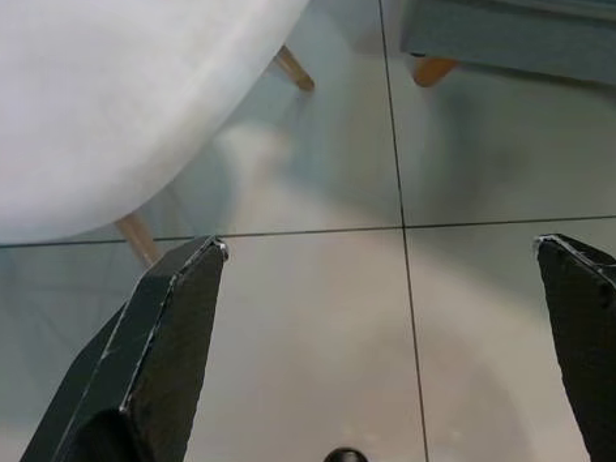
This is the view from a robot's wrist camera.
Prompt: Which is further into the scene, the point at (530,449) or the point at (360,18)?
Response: point at (360,18)

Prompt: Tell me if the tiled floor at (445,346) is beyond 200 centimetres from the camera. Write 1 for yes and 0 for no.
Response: 0

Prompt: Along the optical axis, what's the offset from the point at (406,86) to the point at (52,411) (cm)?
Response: -83.2

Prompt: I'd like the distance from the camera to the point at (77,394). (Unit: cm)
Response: 7.1

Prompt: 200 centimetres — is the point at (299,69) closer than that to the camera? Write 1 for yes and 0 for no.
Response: 1

